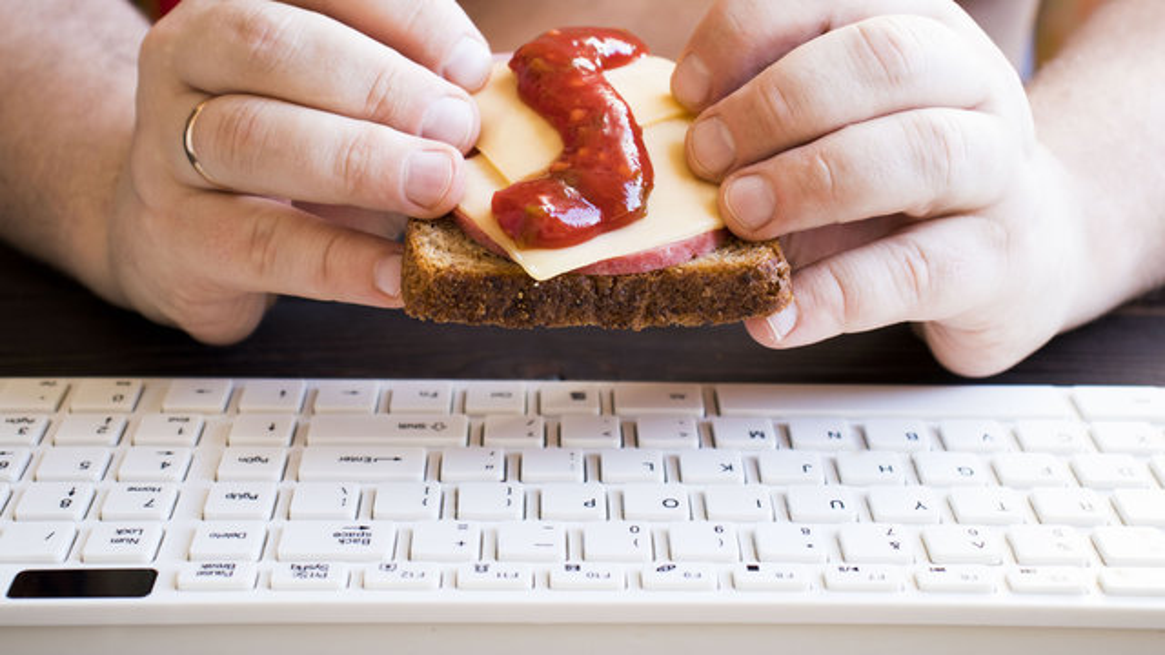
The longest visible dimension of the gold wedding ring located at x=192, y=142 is 2 cm.
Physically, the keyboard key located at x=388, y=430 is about 4 cm in length.
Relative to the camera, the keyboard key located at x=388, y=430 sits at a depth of 38 cm.
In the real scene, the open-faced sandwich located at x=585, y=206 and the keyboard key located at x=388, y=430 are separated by 8 cm, point to point.
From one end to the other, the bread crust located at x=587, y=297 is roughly 10 cm.
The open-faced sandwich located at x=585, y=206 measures 8 cm across.
